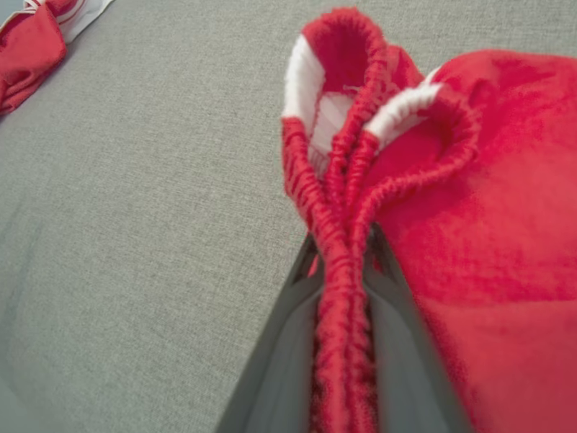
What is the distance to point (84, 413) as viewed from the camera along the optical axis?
0.223 m

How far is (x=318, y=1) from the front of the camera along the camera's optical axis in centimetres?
23.9

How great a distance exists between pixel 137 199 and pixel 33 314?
11.7 cm

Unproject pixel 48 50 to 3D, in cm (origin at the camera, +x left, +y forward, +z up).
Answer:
(24.4, 37.6, 17.0)

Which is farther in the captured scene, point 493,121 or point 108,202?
point 108,202

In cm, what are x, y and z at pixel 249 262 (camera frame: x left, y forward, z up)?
(2.0, 18.8, -2.4)

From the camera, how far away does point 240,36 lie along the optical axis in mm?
262

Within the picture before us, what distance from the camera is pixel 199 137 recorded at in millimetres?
238

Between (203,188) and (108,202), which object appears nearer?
(203,188)

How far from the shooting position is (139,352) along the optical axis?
0.209 metres

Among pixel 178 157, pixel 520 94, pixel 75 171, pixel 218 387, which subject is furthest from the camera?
pixel 75 171

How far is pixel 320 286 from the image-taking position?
0.079 m

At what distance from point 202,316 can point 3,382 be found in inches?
7.69

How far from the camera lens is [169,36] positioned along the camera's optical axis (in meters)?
0.309

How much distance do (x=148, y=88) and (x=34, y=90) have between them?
189mm

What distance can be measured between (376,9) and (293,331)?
0.216 m

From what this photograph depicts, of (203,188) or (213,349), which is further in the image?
(203,188)

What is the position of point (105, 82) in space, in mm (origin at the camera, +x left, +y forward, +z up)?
(161, 326, 119)

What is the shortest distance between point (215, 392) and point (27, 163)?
0.291 meters

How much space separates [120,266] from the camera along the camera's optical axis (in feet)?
0.770

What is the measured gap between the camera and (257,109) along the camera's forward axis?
223 mm

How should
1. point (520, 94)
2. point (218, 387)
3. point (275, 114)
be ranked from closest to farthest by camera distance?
1. point (520, 94)
2. point (218, 387)
3. point (275, 114)

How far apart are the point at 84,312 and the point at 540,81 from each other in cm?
27.4
